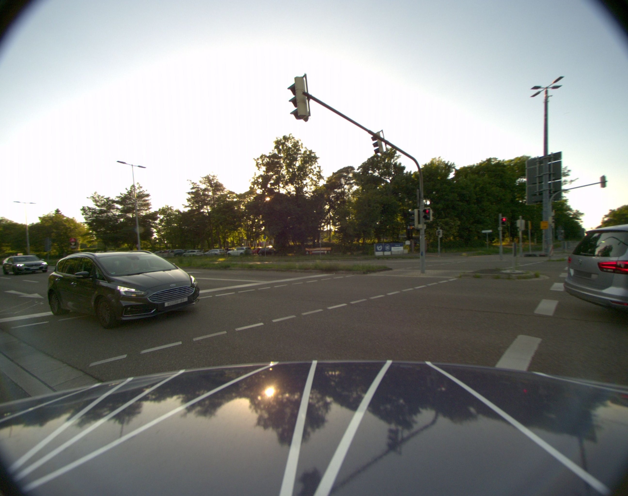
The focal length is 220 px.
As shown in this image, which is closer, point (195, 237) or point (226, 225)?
point (226, 225)

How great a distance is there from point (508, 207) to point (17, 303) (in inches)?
2168

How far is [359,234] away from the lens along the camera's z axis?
2896 centimetres

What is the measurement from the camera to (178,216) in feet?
220

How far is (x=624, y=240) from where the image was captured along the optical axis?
11.2 feet

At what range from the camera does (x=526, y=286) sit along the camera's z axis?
4832 millimetres

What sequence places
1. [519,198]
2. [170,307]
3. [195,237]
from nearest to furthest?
[170,307]
[519,198]
[195,237]

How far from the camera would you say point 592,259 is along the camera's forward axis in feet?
11.4

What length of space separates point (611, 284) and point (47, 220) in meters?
101

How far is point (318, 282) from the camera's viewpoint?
31.5ft

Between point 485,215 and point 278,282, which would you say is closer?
point 278,282

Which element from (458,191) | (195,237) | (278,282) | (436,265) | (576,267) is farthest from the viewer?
(195,237)

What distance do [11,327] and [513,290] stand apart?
45.9 feet

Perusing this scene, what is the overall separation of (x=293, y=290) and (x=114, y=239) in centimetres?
4908

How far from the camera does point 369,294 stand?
7.06m

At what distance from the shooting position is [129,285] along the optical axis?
4.86m

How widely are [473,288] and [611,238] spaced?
4.36 m

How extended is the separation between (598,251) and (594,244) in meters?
0.11

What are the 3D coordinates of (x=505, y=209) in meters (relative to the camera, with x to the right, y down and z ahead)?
(33.48, -7.12, 38.79)

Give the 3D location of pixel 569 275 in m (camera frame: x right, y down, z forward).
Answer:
(4.22, 0.41, 3.66)

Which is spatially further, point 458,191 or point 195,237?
point 195,237

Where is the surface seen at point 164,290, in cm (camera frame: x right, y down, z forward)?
(-339, 88, 494)

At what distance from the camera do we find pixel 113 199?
4284 cm
